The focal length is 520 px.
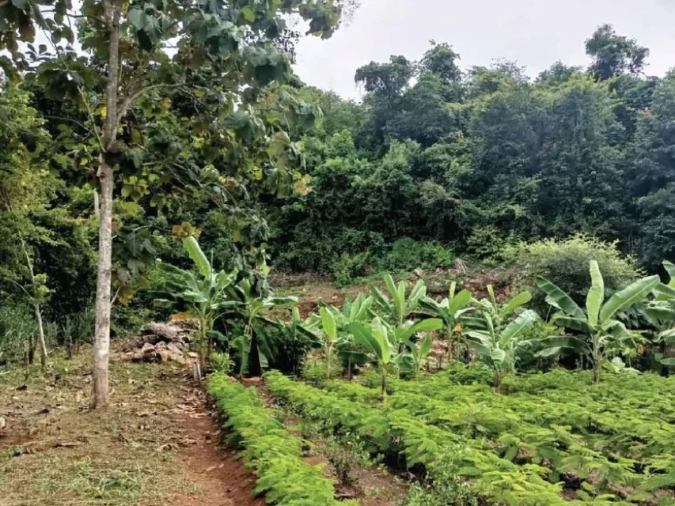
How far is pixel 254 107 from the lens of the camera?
204 inches

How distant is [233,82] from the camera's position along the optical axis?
5443mm

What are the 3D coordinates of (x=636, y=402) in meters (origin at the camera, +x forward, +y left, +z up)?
(4.81, -2.88, -1.44)

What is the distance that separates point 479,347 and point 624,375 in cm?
226

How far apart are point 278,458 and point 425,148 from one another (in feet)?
73.5

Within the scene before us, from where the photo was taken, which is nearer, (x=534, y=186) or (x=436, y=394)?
(x=436, y=394)

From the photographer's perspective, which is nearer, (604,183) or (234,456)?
(234,456)

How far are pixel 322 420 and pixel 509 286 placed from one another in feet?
44.0

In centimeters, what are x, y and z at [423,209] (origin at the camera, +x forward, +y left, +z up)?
(2116, -355, 176)

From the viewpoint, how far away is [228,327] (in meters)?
9.00

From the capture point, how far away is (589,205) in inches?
774

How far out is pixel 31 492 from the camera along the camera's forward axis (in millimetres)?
3170

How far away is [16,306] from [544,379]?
875 cm

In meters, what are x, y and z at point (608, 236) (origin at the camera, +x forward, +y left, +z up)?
(18.99, -10.17, 0.60)

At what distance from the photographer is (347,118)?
26817 mm

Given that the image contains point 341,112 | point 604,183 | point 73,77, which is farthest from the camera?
point 341,112

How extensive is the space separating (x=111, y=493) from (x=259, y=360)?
5700 millimetres

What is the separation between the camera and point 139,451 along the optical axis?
13.4 feet

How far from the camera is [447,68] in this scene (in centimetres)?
2689

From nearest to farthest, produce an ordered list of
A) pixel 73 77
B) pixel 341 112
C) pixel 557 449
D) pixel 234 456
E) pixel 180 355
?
pixel 557 449 < pixel 234 456 < pixel 73 77 < pixel 180 355 < pixel 341 112

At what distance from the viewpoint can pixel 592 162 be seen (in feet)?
65.7

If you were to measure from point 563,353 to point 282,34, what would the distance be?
747cm

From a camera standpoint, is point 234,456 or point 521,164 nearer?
point 234,456
